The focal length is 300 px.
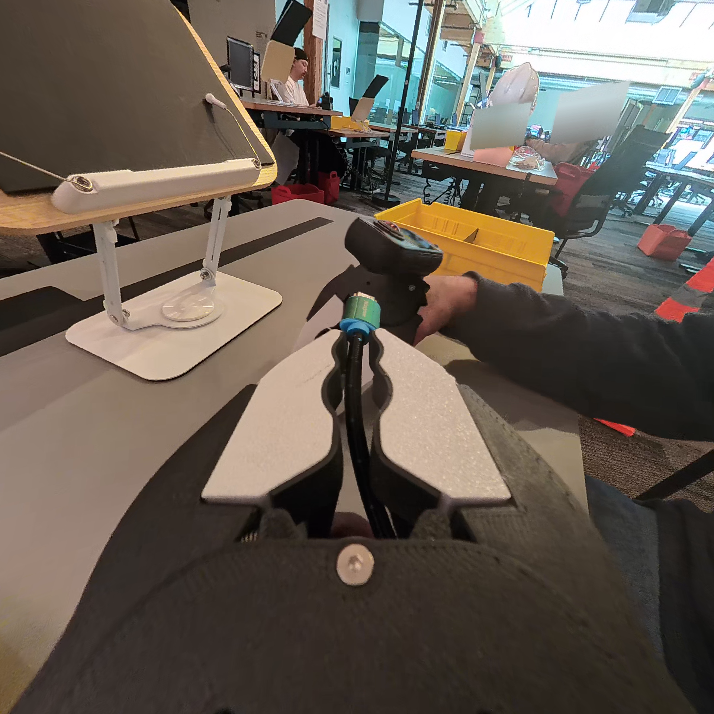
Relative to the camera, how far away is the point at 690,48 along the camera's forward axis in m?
4.559

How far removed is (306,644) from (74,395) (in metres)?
0.362

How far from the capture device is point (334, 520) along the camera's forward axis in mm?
230

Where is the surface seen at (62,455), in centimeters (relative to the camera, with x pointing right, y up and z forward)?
(-23.9, -8.0, 24.3)

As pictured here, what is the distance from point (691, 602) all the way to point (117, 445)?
0.459m

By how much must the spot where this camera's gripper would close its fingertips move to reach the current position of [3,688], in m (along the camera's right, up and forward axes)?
(-0.179, -0.178, 0.008)

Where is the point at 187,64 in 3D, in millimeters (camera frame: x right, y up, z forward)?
(-193, 333, 342)

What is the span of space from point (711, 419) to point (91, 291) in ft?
2.464

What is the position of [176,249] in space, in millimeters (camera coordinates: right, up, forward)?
(-336, 199, 557)

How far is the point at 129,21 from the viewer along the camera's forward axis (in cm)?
30.2

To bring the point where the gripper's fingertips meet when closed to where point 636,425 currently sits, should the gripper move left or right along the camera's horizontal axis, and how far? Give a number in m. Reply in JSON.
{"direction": "right", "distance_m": 0.312}

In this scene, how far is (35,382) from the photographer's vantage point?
0.964 ft

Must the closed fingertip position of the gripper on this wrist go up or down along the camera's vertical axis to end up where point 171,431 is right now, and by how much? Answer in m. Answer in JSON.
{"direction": "down", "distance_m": 0.078}

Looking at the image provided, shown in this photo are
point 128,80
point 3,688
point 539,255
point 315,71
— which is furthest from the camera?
point 315,71

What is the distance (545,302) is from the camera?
0.325 meters

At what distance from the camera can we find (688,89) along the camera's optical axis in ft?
15.708

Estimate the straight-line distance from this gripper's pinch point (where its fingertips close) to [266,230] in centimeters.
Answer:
64.8

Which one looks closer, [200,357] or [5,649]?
[5,649]

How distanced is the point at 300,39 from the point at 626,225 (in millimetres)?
5870

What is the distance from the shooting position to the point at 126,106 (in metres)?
0.271

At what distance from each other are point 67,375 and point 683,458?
1.923 m

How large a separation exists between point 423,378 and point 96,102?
36.1 cm

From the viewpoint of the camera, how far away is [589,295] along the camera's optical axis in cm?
241.4

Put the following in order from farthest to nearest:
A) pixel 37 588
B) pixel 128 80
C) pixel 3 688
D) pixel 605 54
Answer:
pixel 605 54 > pixel 128 80 > pixel 37 588 > pixel 3 688

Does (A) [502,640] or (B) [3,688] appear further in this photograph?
(B) [3,688]

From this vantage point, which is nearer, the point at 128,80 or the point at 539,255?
the point at 128,80

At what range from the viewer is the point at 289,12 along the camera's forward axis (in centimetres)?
192.2
